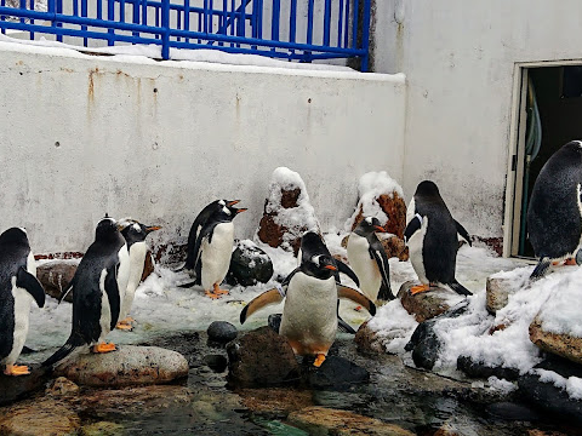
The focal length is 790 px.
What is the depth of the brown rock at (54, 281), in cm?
540.2
